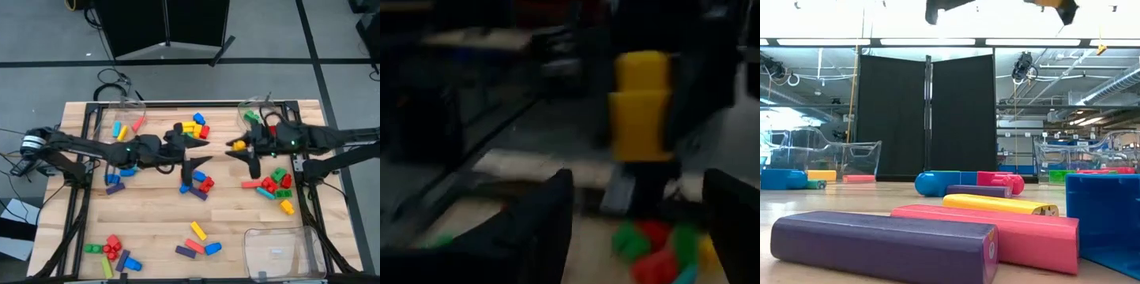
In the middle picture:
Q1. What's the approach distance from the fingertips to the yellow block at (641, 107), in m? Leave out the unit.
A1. 0.065

